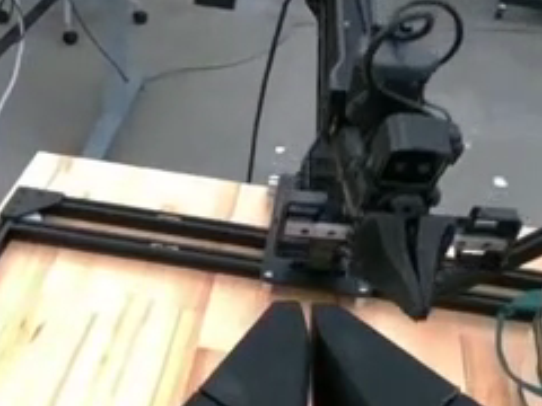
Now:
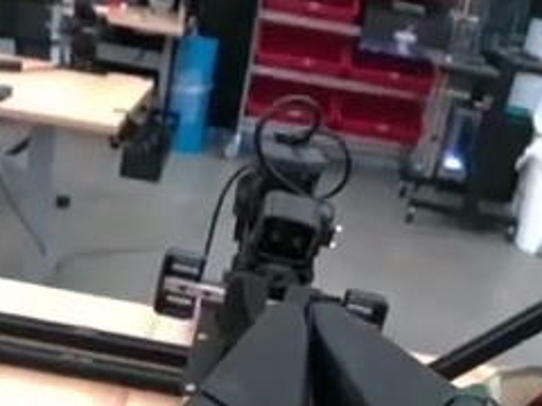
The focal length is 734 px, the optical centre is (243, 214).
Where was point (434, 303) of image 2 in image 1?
[518, 113]
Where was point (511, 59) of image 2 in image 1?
out of view
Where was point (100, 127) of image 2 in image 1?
out of view
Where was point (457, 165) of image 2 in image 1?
out of view
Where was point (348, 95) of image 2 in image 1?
out of view
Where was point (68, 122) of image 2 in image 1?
out of view
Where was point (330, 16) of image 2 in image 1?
out of view
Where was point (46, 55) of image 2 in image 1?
out of view
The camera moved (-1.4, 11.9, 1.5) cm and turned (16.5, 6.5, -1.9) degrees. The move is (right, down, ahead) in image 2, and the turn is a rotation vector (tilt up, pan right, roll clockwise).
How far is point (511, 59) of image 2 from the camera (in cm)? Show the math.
Same point in image 1: out of view, so can't triangulate
Depth ≈ 388.7 cm
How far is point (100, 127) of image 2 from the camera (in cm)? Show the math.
Same point in image 1: out of view, so can't triangulate
Depth ≈ 202.5 cm
